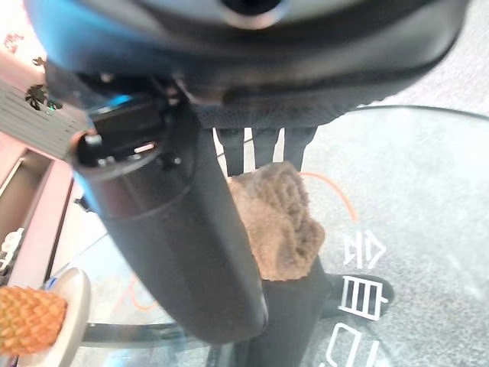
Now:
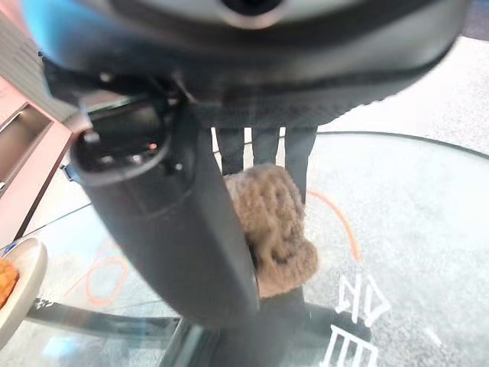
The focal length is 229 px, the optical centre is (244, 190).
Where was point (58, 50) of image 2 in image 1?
on the gripper
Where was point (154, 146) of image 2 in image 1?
moved
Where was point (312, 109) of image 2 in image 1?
on the gripper
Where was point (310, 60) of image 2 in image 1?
on the gripper
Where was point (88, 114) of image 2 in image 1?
on the gripper
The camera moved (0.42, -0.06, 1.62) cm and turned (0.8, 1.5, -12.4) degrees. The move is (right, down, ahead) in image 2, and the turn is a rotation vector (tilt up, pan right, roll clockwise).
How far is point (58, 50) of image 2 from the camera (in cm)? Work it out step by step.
Same point in image 1: it moves with the camera, so can't triangulate
Estimated depth ≈ 4.3 cm
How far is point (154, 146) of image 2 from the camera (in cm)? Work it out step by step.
Same point in image 1: it moved, so can't triangulate
Estimated depth ≈ 5.1 cm
